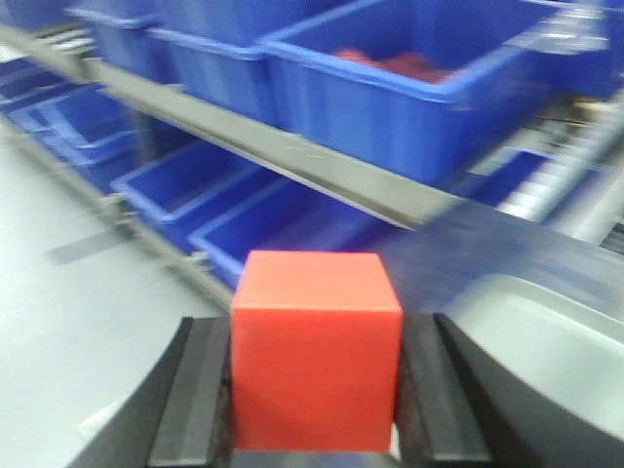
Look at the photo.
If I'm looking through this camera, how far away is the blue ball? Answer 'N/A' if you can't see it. N/A
Give the pixel coordinates of the red block. Answer 'N/A' if you can't see it. column 314, row 352
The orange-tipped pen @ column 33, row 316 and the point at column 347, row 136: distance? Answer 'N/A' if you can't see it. N/A
